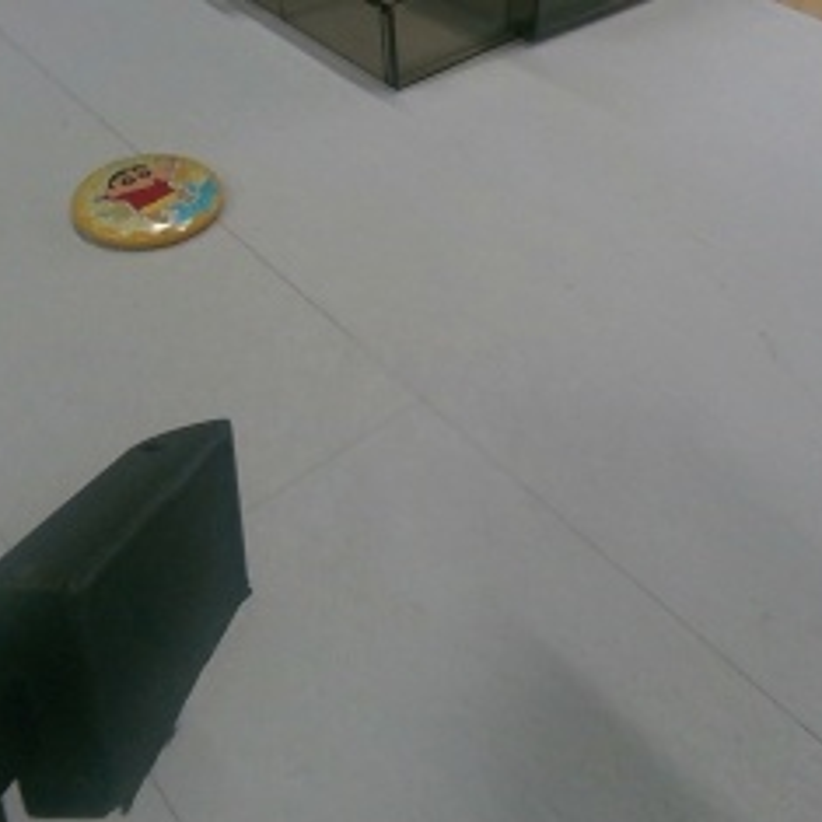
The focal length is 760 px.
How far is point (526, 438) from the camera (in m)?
0.19
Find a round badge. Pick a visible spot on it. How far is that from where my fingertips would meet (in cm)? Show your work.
Where the fingertips would meet: pixel (541, 463), depth ≈ 11.2 cm
Round badge: pixel (152, 201), depth ≈ 22.8 cm
Ahead = object depth - fingertip depth = 22.8 - 11.2 = 11.6 cm
Right of the fingertips ≈ -10.8 cm
Down from the fingertips ≈ -7.2 cm
Straight-line distance = √(ahead² + right² + down²) = √(11.6² + (-10.8)² + (-7.2)²) = 17.4 cm
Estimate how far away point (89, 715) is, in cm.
6.5
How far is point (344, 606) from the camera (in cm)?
15.6
